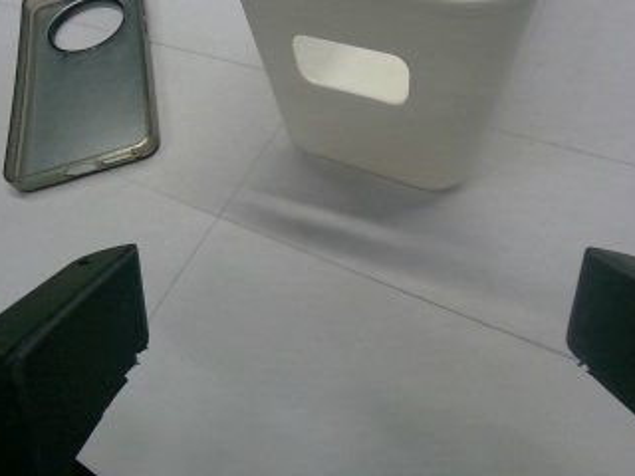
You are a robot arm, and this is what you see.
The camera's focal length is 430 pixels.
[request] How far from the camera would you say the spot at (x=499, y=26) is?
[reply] Roughly 11.1 cm.
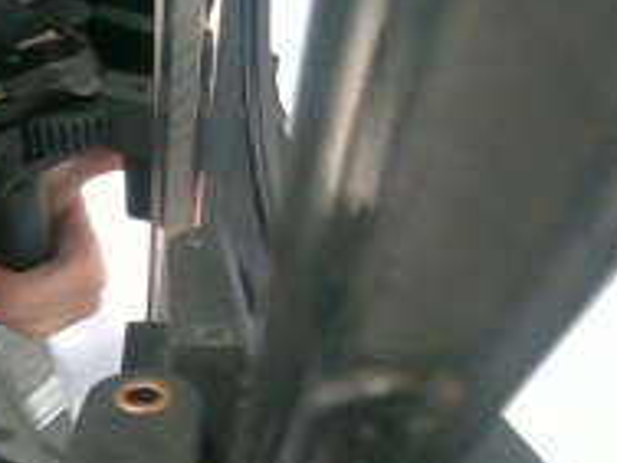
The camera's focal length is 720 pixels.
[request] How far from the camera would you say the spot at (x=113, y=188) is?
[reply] Roughly 38.9 cm.
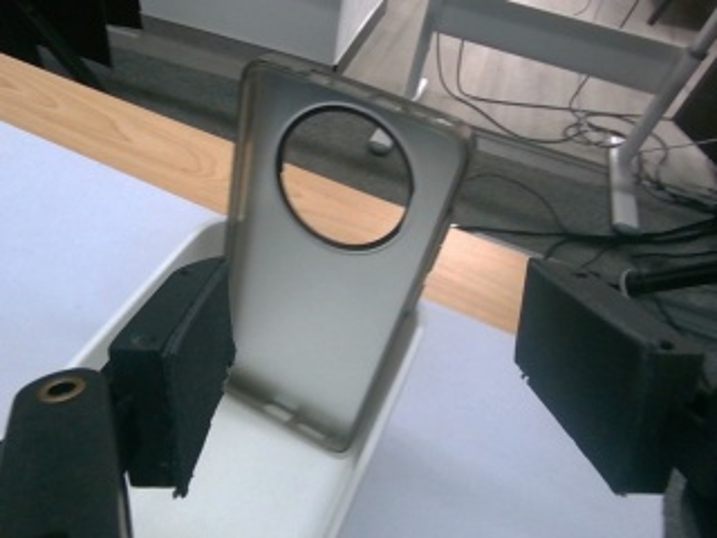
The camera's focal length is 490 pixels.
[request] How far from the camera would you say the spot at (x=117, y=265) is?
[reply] Roughly 29.2 cm.
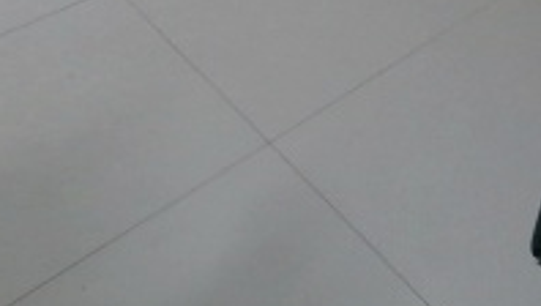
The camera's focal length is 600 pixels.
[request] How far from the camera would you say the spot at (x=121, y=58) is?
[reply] Roughly 21.3 cm.
